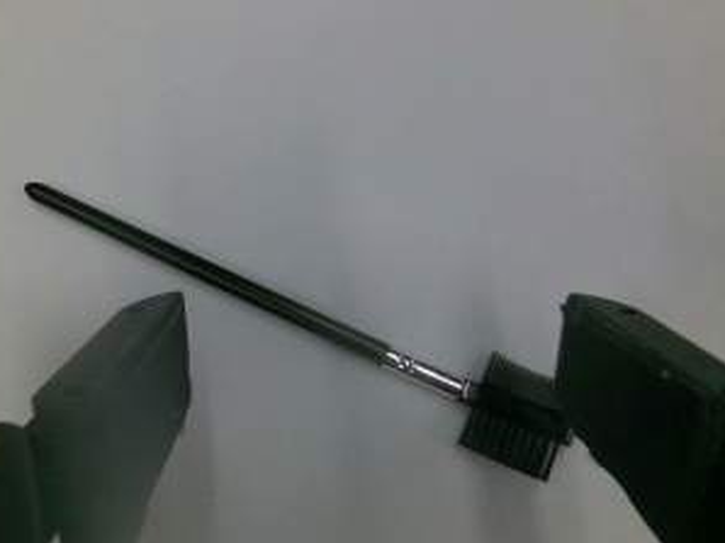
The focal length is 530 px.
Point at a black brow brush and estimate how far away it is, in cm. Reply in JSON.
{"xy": [516, 429], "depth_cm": 13.1}
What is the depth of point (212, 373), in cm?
14.4
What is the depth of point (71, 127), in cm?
15.9
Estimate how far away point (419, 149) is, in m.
0.14
